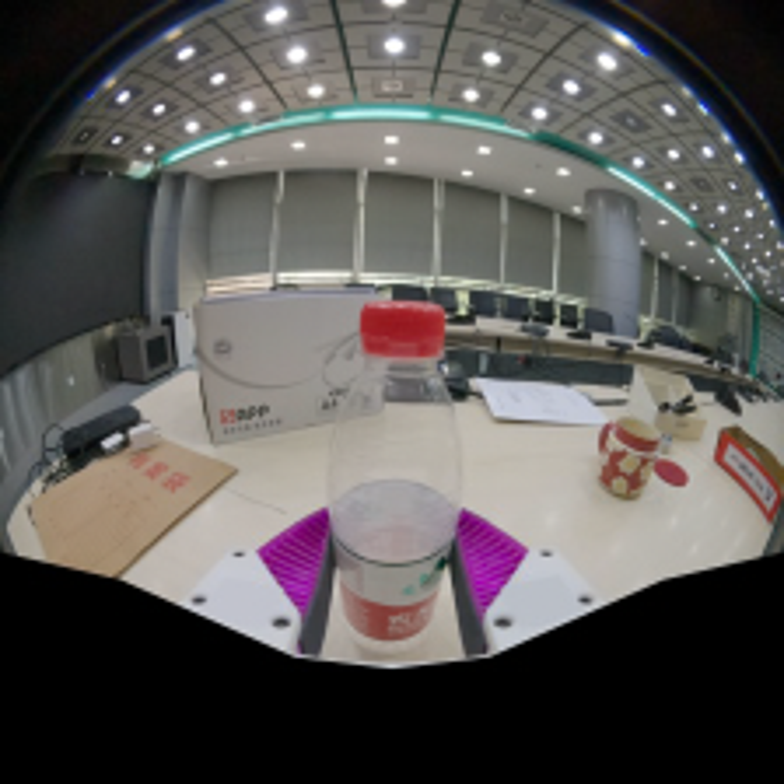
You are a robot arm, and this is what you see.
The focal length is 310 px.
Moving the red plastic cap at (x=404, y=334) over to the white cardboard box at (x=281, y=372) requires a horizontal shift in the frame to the left.
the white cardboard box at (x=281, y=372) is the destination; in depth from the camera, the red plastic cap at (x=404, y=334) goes farther
